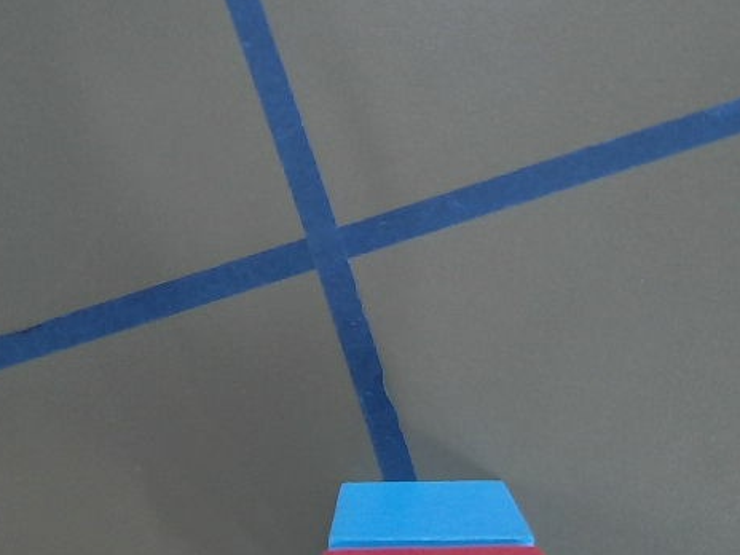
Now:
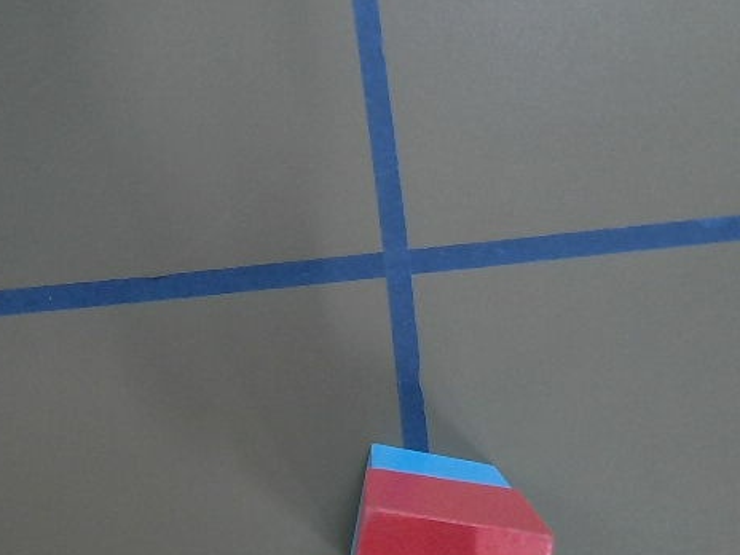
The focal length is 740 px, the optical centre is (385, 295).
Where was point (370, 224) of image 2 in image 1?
[282, 204]
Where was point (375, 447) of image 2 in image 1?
[346, 488]
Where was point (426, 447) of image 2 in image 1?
[412, 474]
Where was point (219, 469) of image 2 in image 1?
[158, 553]
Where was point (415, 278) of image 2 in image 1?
[354, 262]
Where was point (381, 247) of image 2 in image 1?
[303, 232]
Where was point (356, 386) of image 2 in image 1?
[308, 415]
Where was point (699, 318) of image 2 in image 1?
[731, 238]
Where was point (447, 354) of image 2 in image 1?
[415, 351]
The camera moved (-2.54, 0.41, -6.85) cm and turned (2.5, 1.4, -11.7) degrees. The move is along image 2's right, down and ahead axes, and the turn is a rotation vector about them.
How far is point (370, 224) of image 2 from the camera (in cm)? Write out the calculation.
In image 1: (282, 204)
Lens distortion: small
Without the rotation = (282, 204) rotated by (-2.5, -1.4, 11.7) degrees = (282, 215)
Shift in x = 282 − 370 = -88 px
Pixels from centre = 282 − 385 = -103 px
Depth = (focal length × move right − pixels from centre × move ahead) ÷ shift = (740 × (-2.54) − (-103) × (-6.85)) ÷ (-88) = (-1879.6 − 705.55) ÷ (-88) = -2585.15 ÷ (-88) = 29.4 cm
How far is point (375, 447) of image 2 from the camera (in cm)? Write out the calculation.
In image 1: (346, 488)
Lens distortion: small
Without the rotation = (346, 488) rotated by (-2.5, -1.4, 11.7) degrees = (285, 509)
Shift in x = 285 − 375 = -90 px
Pixels from centre = 285 − 385 = -100 px
Depth = (focal length × move right − pixels from centre × move ahead) ÷ shift = (740 × (-2.54) − (-100) × (-6.85)) ÷ (-90) = (-1879.6 − 685) ÷ (-90) = -2564.6 ÷ (-90) = 28.5 cm
